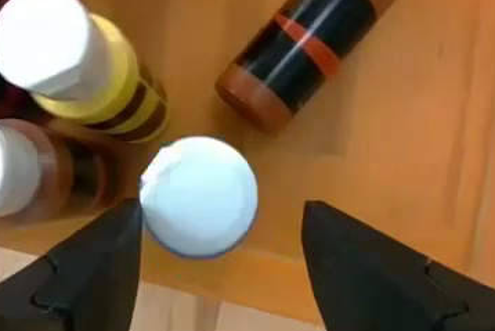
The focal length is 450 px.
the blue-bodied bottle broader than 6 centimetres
No.
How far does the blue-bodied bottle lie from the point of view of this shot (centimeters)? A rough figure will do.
10 centimetres.
